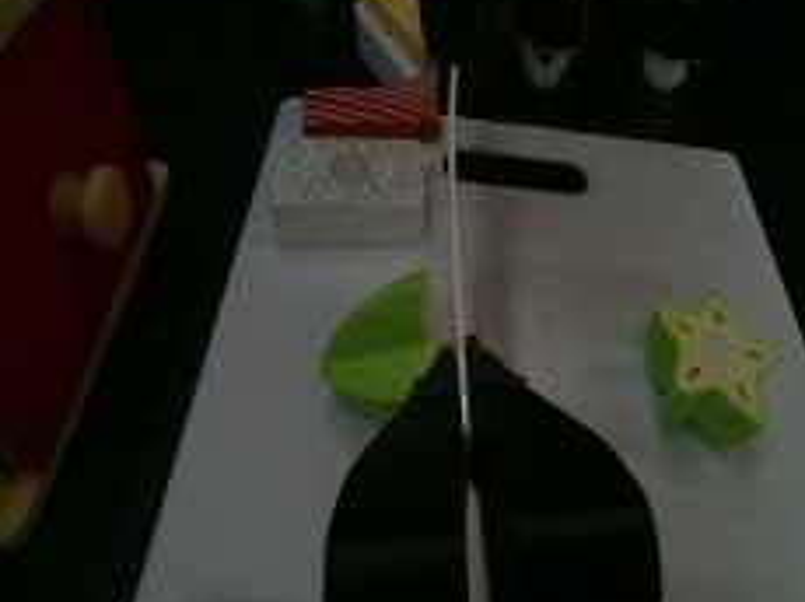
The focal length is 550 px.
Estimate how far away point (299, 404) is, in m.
0.240
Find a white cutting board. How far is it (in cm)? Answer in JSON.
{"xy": [782, 600], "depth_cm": 21.2}
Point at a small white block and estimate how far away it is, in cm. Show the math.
Position in the image: (323, 187)
Edges: (271, 190), (421, 190)
Span in the image = 421 - 271 = 150 px
True span ≈ 7.6 cm
Distance = focal length × true span / span in the image = 550 × 7.6 / 150 = 27.9 cm
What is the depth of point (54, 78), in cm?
20.5
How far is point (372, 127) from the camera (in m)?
0.326
